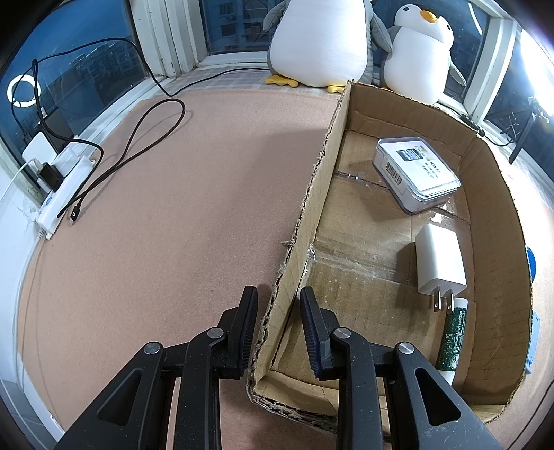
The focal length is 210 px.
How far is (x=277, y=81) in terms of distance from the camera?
286 mm

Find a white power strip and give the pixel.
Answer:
(62, 187)

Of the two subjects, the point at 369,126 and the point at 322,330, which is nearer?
the point at 322,330

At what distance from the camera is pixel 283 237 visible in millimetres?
157

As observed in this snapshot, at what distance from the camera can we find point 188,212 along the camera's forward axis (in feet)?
0.558

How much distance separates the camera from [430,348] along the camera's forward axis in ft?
0.349

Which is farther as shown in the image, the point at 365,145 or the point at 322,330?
the point at 365,145

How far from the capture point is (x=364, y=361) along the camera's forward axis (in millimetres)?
62

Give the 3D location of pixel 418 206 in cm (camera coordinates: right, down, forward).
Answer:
(11.5, -2.5, 14.8)

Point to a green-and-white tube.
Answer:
[452,339]

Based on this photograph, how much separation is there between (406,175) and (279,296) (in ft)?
0.461

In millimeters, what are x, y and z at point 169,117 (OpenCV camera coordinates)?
(-164, -179, 254)

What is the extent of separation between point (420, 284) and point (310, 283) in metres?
0.077

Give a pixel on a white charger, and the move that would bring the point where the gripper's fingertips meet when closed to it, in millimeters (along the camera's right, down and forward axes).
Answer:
[439,260], offset (108, -19, -18)

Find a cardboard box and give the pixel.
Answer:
(498,222)

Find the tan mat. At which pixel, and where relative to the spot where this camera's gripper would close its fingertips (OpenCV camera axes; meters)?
(172, 225), offset (-0.089, -0.044, 0.034)

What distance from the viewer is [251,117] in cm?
23.5

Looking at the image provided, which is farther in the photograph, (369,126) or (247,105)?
(247,105)

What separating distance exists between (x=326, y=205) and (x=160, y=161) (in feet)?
0.609

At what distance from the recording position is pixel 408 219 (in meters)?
0.157

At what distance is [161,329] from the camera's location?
4.92 inches

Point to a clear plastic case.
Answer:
[415,173]

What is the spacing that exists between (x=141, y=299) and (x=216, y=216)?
9.1cm
